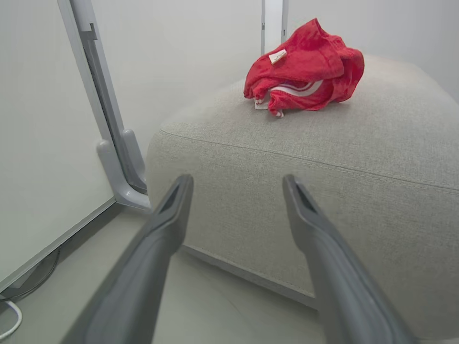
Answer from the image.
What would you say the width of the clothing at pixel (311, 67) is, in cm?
14.2cm.
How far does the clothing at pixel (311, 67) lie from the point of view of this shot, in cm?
32.2cm.
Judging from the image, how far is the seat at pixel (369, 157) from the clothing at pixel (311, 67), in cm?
14.7cm.
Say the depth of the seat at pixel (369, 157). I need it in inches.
10.8in.
